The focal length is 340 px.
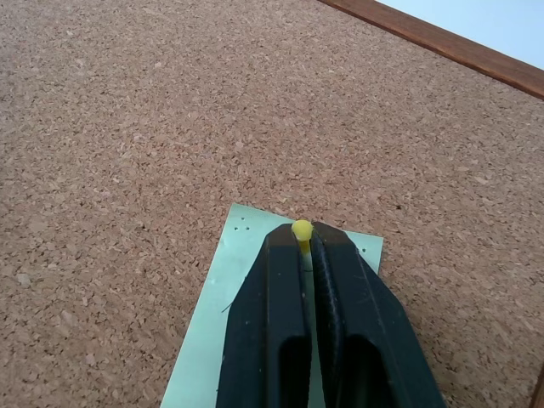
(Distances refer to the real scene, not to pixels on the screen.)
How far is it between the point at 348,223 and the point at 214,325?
0.054 metres

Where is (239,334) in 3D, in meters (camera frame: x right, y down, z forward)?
(-0.005, 0.024, 0.061)

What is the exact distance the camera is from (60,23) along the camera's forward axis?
168 millimetres

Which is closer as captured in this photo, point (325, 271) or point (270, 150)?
point (325, 271)

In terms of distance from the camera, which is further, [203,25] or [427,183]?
[203,25]

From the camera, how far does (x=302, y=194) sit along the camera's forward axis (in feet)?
0.387

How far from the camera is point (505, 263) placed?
0.106 meters

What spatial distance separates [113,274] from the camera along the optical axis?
102mm

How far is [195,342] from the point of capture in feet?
0.301

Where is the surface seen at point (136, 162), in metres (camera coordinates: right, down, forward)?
(-0.048, -0.016, 0.124)

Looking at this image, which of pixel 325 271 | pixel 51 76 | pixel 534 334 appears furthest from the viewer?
pixel 51 76

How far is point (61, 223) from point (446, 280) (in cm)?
12.5

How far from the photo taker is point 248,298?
0.070 m

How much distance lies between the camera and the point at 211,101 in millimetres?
141

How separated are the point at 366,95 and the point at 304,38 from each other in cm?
4.8

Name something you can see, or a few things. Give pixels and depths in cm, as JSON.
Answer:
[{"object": "yellow pushpin", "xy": [301, 228], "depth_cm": 9.5}, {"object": "green note", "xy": [212, 340], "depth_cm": 9.2}]

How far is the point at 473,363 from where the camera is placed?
3.59 inches

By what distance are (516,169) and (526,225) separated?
2.5cm
